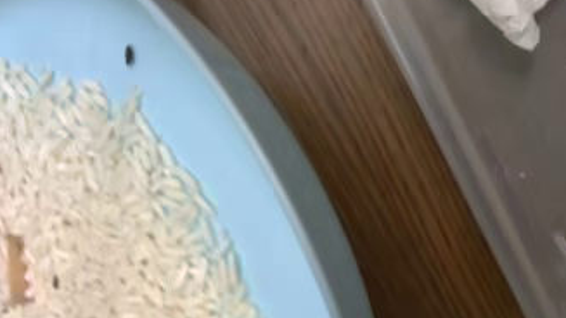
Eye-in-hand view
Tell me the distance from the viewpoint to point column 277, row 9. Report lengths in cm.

21.0 centimetres

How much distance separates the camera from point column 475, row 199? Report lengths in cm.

19.5 centimetres

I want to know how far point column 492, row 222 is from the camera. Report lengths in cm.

19.4 centimetres

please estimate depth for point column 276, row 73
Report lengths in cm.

21.3 centimetres

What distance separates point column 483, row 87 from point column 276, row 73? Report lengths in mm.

75 millimetres

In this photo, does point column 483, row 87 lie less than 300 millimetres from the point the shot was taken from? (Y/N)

Y

